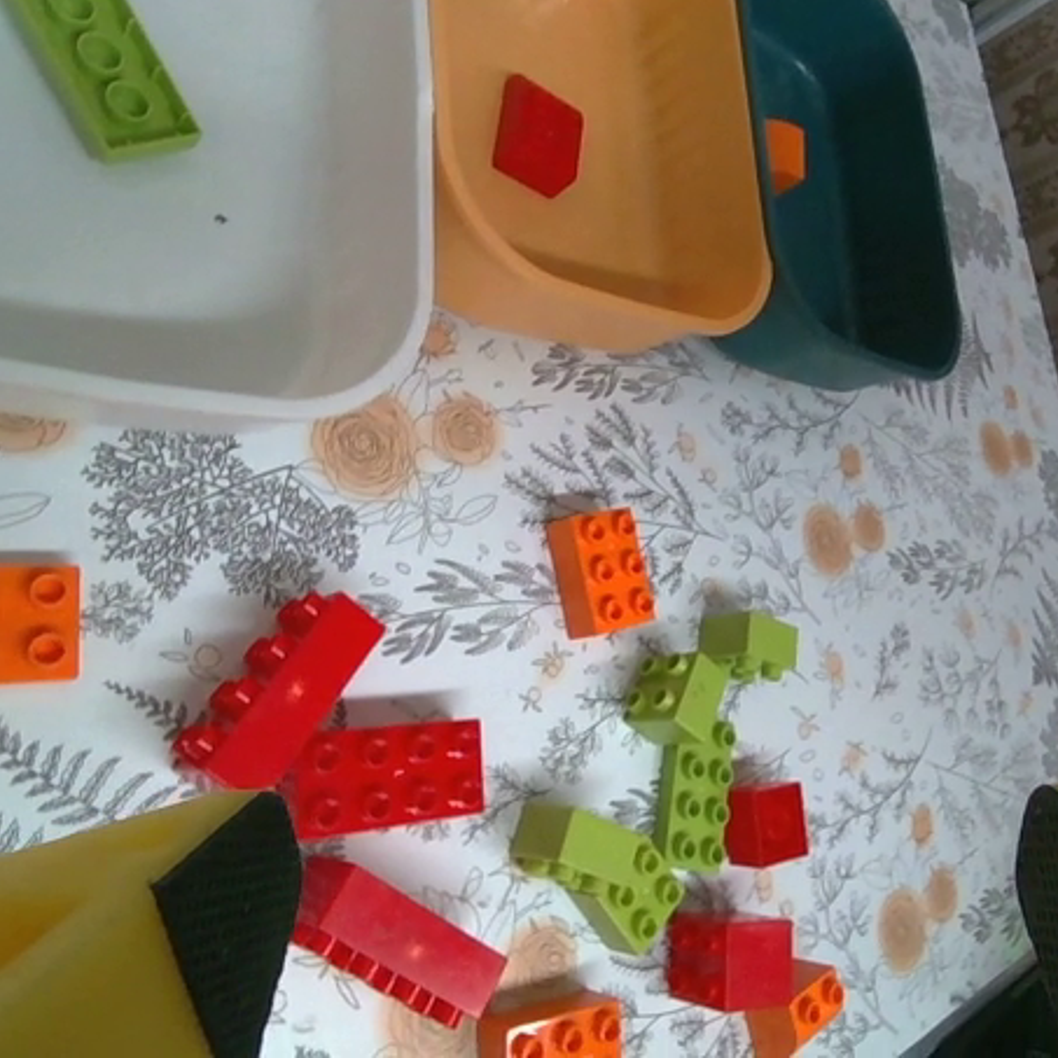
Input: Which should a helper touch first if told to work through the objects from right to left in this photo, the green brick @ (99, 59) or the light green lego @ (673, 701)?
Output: the light green lego
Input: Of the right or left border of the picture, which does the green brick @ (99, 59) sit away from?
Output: right
